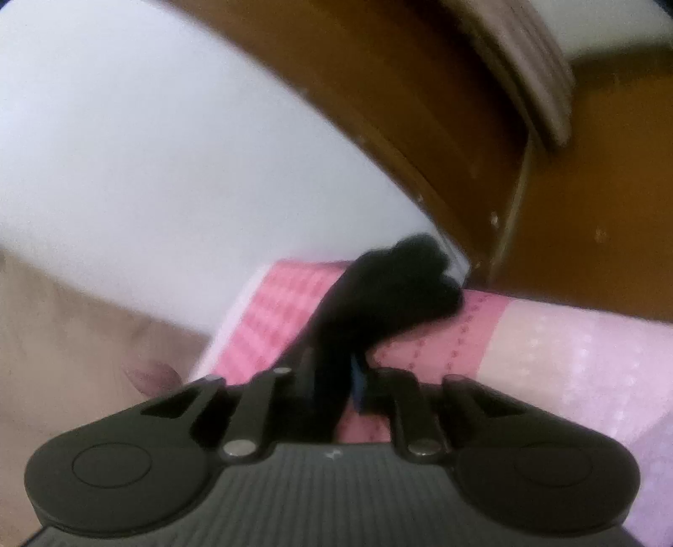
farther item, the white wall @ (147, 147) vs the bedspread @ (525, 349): the white wall
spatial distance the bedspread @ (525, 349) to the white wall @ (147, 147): 0.440m
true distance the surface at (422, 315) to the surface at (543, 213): 0.651m
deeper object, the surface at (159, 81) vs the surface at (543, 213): the surface at (543, 213)
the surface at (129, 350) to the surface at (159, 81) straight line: 0.373m
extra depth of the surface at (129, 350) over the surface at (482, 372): 0.239m
